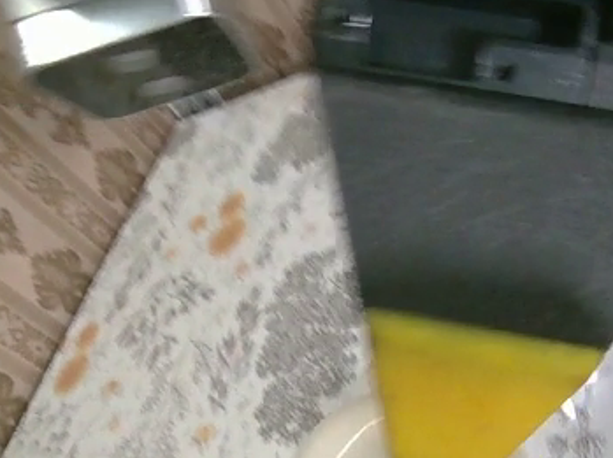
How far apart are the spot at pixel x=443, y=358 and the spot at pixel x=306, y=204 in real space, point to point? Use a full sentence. The spot at pixel x=443, y=358 and the spot at pixel x=306, y=204 sit about 459 mm from each other.
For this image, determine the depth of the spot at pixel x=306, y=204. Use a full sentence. From the viewpoint of this photo, the spot at pixel x=306, y=204 is 554 mm away.
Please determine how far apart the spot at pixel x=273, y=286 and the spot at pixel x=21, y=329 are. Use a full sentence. The vector from the spot at pixel x=273, y=286 to the spot at pixel x=21, y=329 has a length of 269 mm.
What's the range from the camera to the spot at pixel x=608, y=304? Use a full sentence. The photo places the spot at pixel x=608, y=304 at a depth of 94 mm.
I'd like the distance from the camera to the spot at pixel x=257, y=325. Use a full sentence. The spot at pixel x=257, y=325 has a depth from the camera of 488 mm.
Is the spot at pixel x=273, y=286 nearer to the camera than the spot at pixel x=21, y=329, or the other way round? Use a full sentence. In the depth comparison of the spot at pixel x=21, y=329 and the spot at pixel x=273, y=286, the closer one is the spot at pixel x=273, y=286.
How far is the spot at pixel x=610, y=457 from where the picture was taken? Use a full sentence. The distance between the lens and the spot at pixel x=610, y=457 is 287 mm.
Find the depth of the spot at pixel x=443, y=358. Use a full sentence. Along the camera's viewing axis, the spot at pixel x=443, y=358 is 97 mm out.
